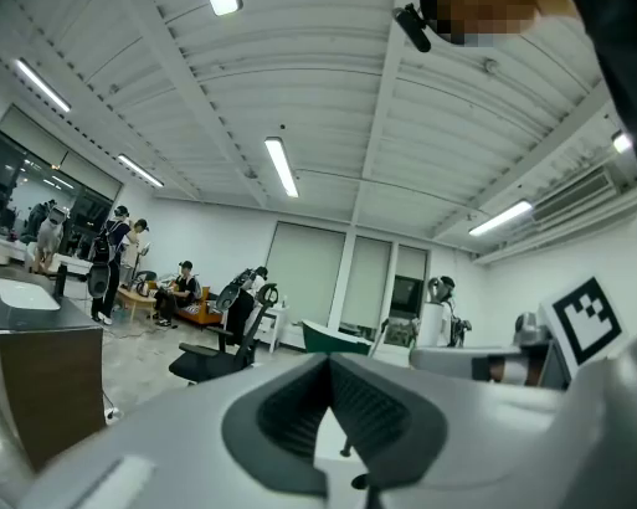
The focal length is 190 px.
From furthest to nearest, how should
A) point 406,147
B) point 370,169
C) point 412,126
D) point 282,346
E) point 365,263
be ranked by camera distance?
point 365,263 → point 282,346 → point 370,169 → point 406,147 → point 412,126

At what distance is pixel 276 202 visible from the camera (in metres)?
3.763

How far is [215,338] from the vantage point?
267.9 cm

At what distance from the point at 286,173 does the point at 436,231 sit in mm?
2912

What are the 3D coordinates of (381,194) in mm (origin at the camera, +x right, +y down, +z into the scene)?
(990, -952, 2777)

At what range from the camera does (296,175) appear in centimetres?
279.6

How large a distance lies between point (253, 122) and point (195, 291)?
299.3 centimetres

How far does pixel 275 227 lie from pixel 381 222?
221.5 centimetres

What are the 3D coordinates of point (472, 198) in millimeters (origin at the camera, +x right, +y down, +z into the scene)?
(2222, -837, 2192)

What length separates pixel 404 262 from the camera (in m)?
3.646

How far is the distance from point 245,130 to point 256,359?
3.066 m

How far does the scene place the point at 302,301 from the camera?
358.9 cm

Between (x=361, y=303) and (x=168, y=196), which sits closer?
(x=361, y=303)

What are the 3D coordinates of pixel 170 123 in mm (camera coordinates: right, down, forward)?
(-2023, -1815, 1868)

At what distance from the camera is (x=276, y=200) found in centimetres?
376.5

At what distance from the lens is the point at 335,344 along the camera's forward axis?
101.73 inches

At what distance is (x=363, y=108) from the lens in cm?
148.0

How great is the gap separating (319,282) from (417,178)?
2.503m

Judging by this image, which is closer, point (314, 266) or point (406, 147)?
point (406, 147)

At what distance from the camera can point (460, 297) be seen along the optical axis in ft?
10.755

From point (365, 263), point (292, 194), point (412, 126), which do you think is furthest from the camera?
point (365, 263)

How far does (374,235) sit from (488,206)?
214.1 centimetres
